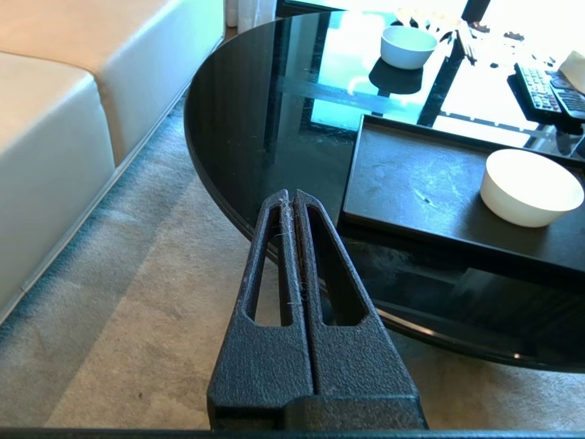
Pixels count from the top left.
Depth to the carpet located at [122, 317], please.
Approximately 85.0 cm
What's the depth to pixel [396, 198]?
Approximately 56.2 cm
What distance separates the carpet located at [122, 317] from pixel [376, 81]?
Approximately 73.7 cm
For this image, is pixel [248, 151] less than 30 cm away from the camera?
No
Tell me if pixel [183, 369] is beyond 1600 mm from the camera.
No
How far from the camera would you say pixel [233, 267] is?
Approximately 99.2 cm
